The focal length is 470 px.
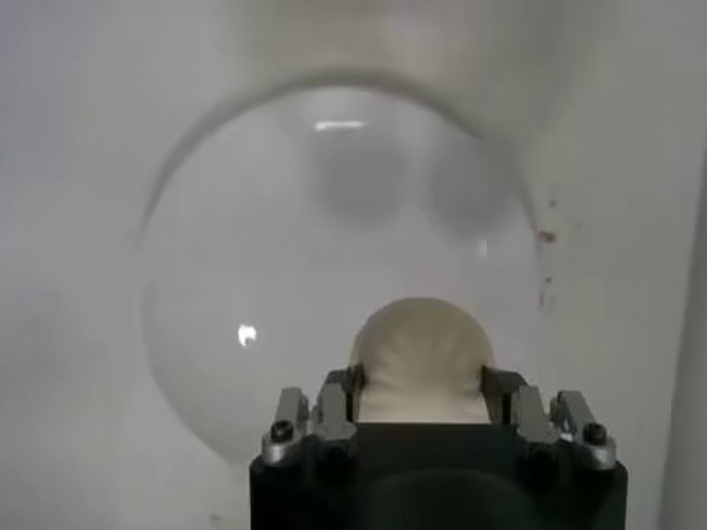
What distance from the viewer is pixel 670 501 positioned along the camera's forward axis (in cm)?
42.0

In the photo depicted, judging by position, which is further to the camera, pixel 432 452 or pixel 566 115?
pixel 566 115

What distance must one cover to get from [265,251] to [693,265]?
375 millimetres

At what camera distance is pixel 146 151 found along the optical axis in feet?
1.182

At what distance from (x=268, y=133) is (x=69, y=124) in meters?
0.141

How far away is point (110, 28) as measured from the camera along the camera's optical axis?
351mm

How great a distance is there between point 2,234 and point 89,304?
7.6cm

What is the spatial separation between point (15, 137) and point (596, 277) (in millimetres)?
462

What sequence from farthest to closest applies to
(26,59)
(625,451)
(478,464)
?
1. (625,451)
2. (26,59)
3. (478,464)

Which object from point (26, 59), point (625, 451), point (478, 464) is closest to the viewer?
point (478, 464)

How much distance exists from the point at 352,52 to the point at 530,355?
0.936 ft

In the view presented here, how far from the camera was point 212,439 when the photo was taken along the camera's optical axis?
0.378 m

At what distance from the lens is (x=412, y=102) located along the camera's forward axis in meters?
0.356

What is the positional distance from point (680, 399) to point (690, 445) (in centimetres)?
4.9

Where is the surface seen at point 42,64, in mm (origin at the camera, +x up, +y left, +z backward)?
(141, 216, -352)

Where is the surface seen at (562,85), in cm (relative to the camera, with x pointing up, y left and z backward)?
(14.8, -17.2, -37.3)

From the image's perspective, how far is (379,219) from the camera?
372mm

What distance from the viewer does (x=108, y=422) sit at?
1.241 ft

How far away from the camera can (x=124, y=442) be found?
38.0cm

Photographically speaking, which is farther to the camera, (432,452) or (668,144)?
(668,144)

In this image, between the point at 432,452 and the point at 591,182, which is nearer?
the point at 432,452

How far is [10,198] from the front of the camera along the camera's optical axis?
0.359m

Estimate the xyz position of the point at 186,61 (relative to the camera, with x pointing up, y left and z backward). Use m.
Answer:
(0.148, 0.120, -0.356)
